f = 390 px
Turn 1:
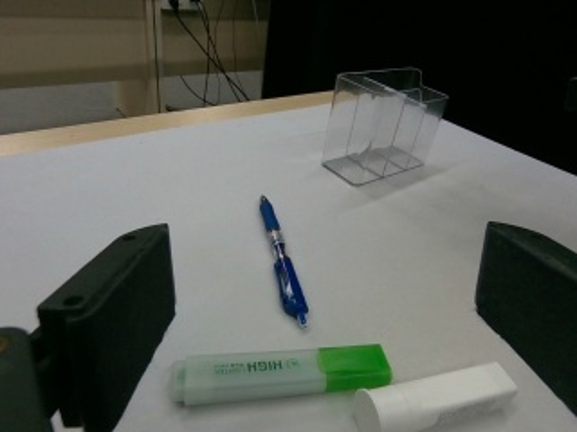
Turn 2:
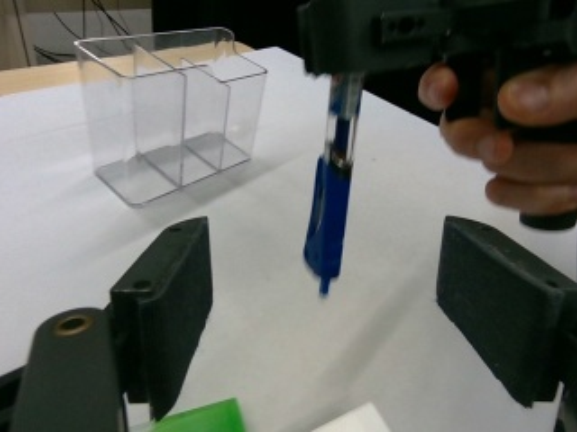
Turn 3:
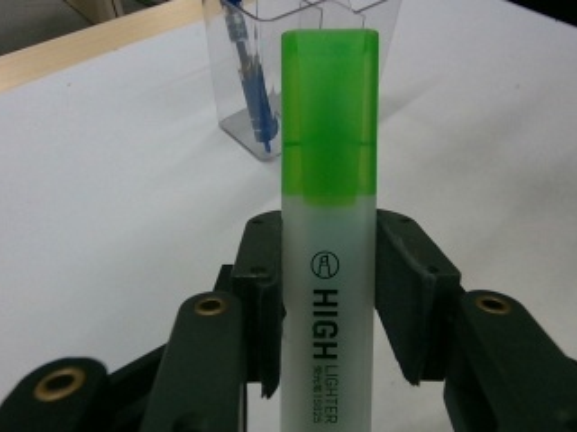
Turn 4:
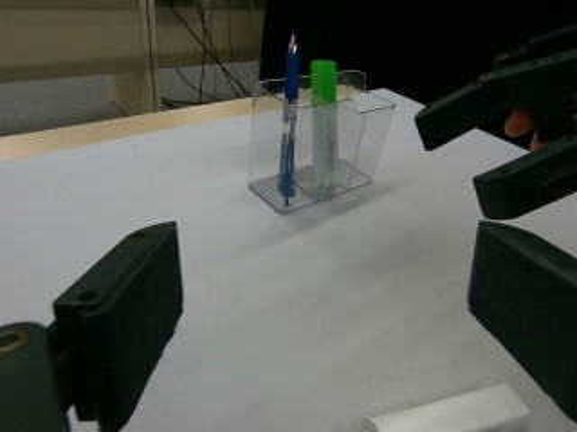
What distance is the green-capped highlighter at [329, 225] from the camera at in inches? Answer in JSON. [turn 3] {"answer_in": 3.2}
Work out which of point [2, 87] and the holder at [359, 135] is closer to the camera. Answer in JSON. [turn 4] {"answer": "holder at [359, 135]"}
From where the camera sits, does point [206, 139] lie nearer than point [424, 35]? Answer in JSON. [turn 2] {"answer": false}
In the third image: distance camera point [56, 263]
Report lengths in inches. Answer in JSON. {"answer_in": 8.8}
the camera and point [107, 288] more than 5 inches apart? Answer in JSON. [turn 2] {"answer": true}
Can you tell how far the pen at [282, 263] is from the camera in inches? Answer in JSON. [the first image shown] {"answer_in": 11.4}
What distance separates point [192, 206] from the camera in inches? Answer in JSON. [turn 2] {"answer_in": 12.1}
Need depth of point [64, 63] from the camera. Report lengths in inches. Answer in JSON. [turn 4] {"answer_in": 58.0}
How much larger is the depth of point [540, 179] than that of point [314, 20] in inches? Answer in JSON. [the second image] {"answer_in": 1.8}
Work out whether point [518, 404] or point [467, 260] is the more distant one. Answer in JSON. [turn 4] {"answer": "point [467, 260]"}
